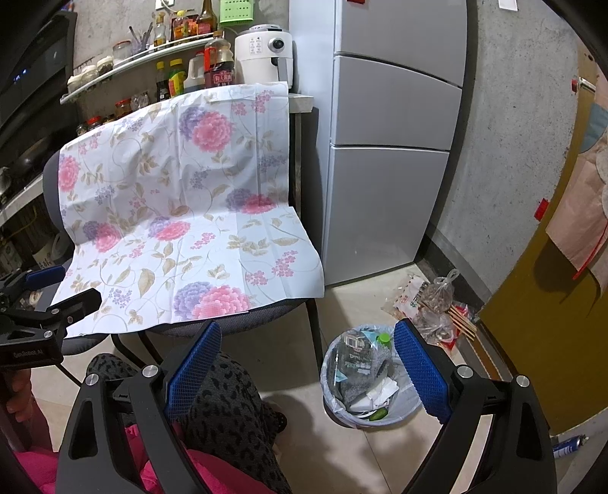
Quick sanity check: the trash bin at 369,384 more than 20 cm out from the camera? Write 1 for yes and 0 for no.
1

When you look at this photo, can you tell me which of the two, the litter bags at 433,307 or point 184,277, is positioned farther away from the camera that took it?
Of the litter bags at 433,307 and point 184,277, the more distant from the viewpoint is the litter bags at 433,307.

hey which is further back, point 267,395 or point 147,160
Between point 267,395 and point 147,160, the one lying at greater depth is point 267,395.

What is the distance between the camera and point 227,402?
Point 227,402 is at a depth of 30.0 cm.

Tell me how far it is between the litter bags at 433,307 and the trash bin at 369,384.
The distance of the litter bags at 433,307 from the trash bin at 369,384 is about 49.6 cm.

